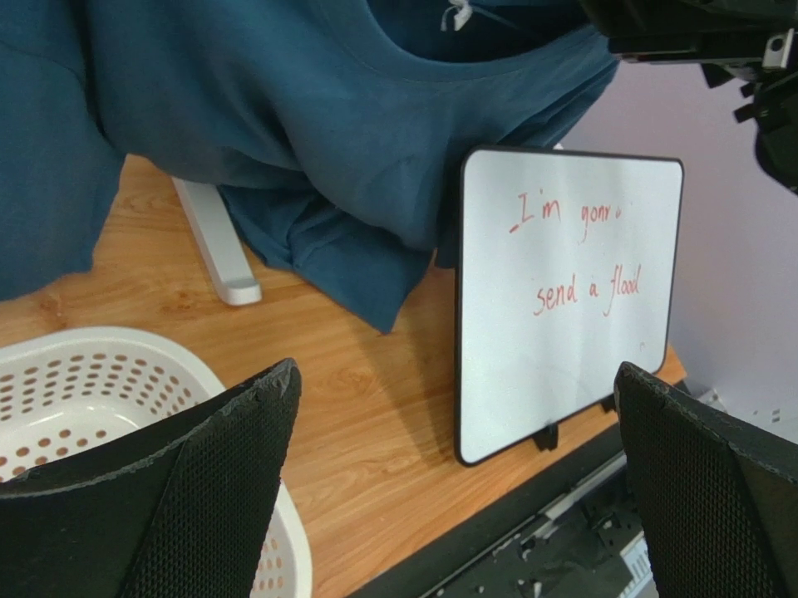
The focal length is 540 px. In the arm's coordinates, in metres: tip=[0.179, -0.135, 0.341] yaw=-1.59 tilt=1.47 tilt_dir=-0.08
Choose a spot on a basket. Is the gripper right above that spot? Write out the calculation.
Basket: at (32, 401)
Going straight down, the gripper lands at: (196, 540)
Offset right in the picture ≈ -0.124 m
Offset up in the picture ≈ 0.065 m
Picture right, in the arm's axes = (cos(yaw), sin(yaw)) = (cos(-1.59), sin(-1.59)) = (-0.019, -1.000)
Picture up, in the arm's axes = (-sin(yaw), cos(yaw)) = (1.000, -0.019)
Move = offset right × picture right + offset up × picture up = -0.124 × (-0.019, -1.000) + 0.065 × (1.000, -0.019) = (0.067, 0.123) m
Target = tip + move = (0.179, -0.135) + (0.067, 0.123) = (0.246, -0.012) m
Distance to move = √(0.067² + 0.123²) = 0.140 m
Lined up (within 0.02 m)? 0.140 ≥ 0.02, so no
